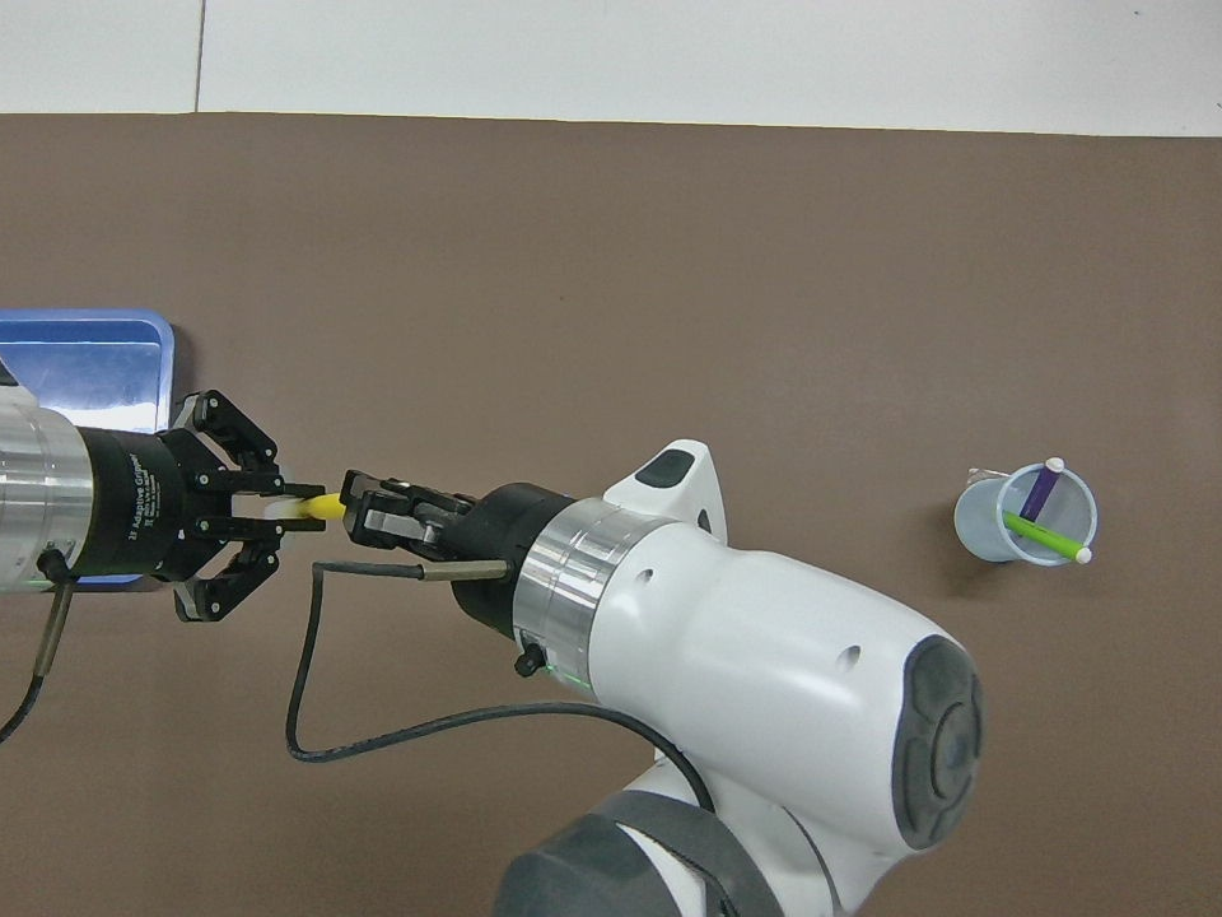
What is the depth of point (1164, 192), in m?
0.929
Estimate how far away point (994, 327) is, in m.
0.903
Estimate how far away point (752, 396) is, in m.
0.897
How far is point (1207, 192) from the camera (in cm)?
93.3
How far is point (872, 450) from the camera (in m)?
0.890
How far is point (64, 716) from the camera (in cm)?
83.4
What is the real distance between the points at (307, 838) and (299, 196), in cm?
64.5
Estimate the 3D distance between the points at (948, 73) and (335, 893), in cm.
104.6
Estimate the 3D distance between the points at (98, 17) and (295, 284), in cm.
37.5
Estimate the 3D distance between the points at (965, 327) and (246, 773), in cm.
84.2
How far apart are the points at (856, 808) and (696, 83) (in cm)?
83.8
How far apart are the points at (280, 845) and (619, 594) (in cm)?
63.4
